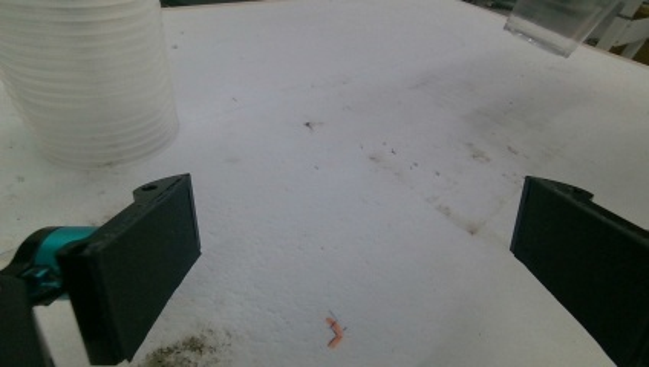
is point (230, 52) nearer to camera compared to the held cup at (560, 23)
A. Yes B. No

B

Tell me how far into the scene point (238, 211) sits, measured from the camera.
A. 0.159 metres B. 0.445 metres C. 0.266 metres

A

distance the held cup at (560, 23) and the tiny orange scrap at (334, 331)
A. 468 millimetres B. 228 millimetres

B

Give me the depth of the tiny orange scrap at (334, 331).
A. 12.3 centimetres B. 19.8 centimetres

A

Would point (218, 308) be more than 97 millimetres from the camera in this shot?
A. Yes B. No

A

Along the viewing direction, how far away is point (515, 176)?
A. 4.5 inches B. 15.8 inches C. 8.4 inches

C

